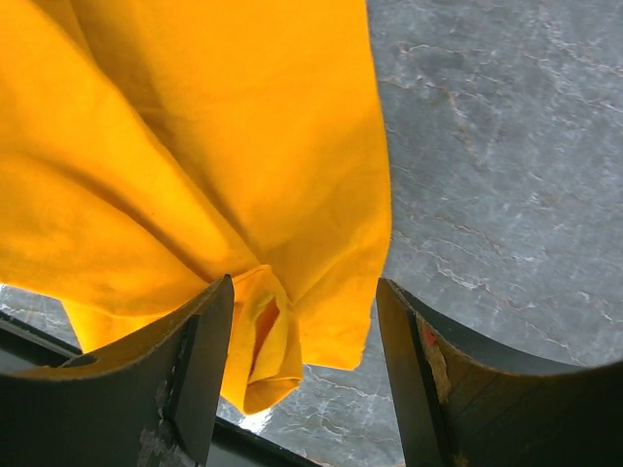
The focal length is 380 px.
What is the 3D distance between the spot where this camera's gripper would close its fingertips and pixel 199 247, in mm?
73

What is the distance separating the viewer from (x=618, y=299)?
28.1cm

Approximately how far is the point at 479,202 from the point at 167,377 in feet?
0.700

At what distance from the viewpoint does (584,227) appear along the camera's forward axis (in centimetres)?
25.4

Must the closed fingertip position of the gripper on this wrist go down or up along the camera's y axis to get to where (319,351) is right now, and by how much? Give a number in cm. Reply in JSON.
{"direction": "down", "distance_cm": 5.6}

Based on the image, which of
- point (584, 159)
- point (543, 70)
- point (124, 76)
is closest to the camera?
point (124, 76)

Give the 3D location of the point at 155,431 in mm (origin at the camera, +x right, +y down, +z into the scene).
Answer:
(-30, 38, 73)

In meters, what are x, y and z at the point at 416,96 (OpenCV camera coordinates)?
(0.059, -0.076, 0.209)

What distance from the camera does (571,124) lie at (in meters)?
0.228

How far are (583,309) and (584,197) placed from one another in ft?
0.293

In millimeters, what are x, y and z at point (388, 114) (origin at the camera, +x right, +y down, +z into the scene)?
(44, -67, 211)

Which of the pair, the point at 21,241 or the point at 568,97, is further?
the point at 568,97

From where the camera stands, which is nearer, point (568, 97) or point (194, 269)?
point (194, 269)

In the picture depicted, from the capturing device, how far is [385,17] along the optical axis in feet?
0.635

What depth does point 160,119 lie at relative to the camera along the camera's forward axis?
0.630 feet

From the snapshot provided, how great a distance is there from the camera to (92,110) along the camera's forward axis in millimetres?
166

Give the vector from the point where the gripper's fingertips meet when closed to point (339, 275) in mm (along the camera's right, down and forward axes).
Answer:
(20, 5, 84)

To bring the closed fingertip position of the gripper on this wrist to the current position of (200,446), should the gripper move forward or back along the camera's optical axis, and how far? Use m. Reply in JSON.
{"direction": "back", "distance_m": 0.046}

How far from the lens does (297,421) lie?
27.6cm

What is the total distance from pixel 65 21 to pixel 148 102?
45 millimetres

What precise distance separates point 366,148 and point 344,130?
0.053 feet

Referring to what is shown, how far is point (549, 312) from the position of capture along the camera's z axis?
0.276 m

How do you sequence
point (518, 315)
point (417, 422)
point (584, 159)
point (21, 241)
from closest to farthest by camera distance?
point (417, 422) < point (21, 241) < point (584, 159) < point (518, 315)

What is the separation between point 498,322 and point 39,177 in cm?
28.9

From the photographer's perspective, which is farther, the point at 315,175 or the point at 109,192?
the point at 315,175

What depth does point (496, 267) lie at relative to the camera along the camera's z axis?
255 millimetres

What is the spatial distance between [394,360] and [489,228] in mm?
158
